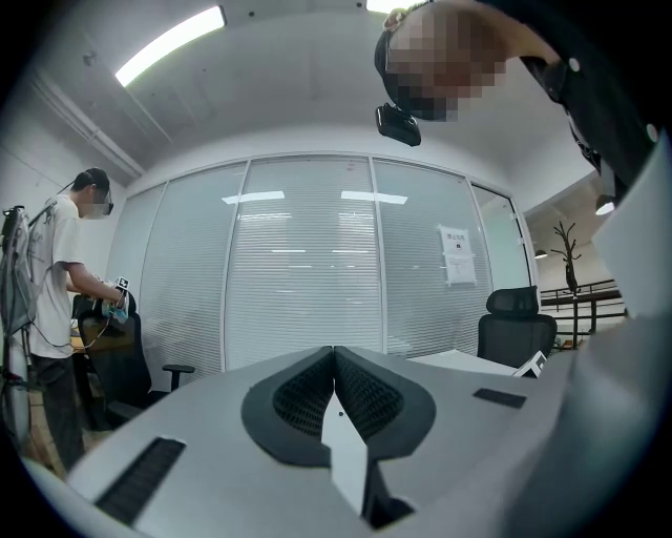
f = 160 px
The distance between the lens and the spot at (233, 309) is 0.938m.
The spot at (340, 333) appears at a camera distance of 0.942m.
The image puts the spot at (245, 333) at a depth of 0.917m.
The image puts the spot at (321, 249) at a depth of 1.026m.
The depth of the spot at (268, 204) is 1.071m.
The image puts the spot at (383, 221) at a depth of 1.079m.
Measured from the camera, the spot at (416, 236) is 1.070m away.
